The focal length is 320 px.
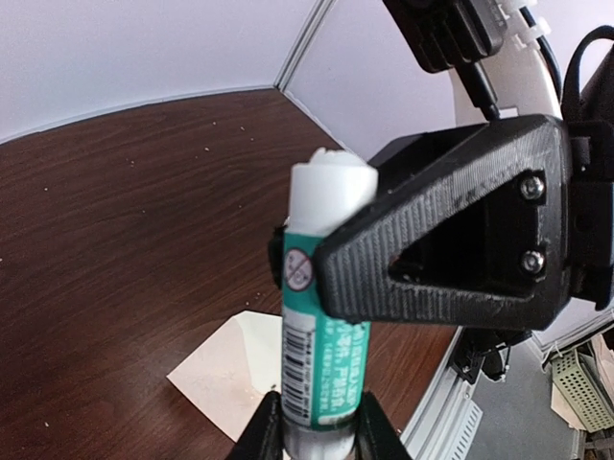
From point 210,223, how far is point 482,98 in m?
0.401

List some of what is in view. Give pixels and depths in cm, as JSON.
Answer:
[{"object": "stick", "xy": [324, 316], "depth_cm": 6.9}]

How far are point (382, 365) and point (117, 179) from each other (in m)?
0.470

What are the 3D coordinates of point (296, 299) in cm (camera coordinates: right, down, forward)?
(-0.4, 1.3, 7.0)

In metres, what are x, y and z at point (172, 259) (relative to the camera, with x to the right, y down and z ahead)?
(-0.182, 0.025, 0.383)

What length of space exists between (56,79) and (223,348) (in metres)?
0.495

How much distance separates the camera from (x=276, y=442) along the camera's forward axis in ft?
0.227

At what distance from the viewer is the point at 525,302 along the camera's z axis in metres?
0.078

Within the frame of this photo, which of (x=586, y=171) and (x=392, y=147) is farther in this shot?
(x=392, y=147)

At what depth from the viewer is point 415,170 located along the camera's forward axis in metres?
0.113

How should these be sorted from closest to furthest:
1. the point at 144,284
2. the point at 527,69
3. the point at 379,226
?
the point at 379,226 → the point at 527,69 → the point at 144,284

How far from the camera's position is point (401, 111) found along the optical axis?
0.676 meters

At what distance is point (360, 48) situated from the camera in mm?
669

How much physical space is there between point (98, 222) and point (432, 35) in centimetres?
42.0

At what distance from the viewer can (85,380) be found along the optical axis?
0.251m

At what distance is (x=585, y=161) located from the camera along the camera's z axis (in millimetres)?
77

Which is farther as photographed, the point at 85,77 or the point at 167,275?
the point at 85,77

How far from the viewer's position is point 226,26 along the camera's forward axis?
0.548 metres
